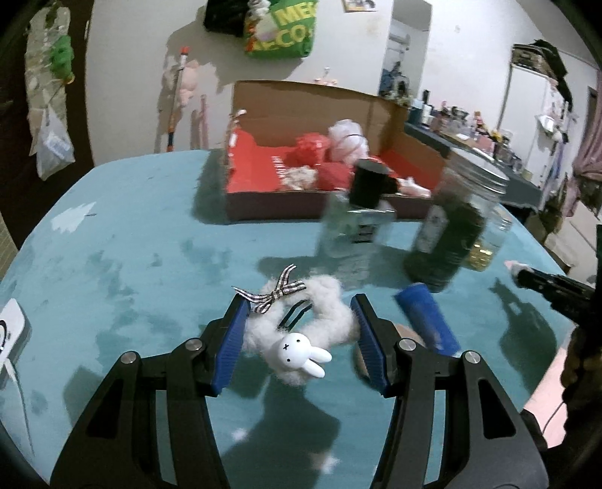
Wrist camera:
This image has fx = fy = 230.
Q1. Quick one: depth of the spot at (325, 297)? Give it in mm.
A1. The camera is 112 millimetres from the spot at (325, 297).

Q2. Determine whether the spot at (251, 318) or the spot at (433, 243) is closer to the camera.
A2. The spot at (251, 318) sits closer.

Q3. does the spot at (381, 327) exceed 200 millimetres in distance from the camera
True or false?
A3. false

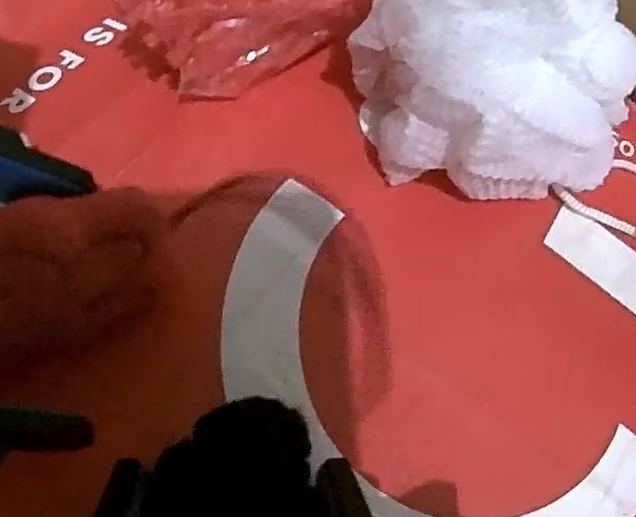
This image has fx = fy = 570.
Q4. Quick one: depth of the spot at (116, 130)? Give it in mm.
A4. The camera is 173 millimetres from the spot at (116, 130).

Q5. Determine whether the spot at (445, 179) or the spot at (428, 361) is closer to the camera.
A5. The spot at (428, 361) sits closer.

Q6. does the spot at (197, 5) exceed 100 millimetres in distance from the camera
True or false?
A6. true

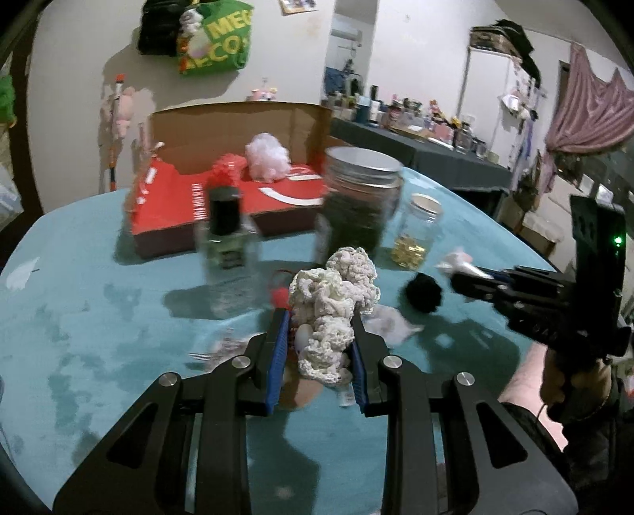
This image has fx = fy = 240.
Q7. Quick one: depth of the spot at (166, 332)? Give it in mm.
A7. The camera is 166 millimetres from the spot at (166, 332).

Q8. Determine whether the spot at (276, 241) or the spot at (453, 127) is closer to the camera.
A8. The spot at (276, 241) sits closer.

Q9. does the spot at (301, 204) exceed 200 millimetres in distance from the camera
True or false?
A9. true

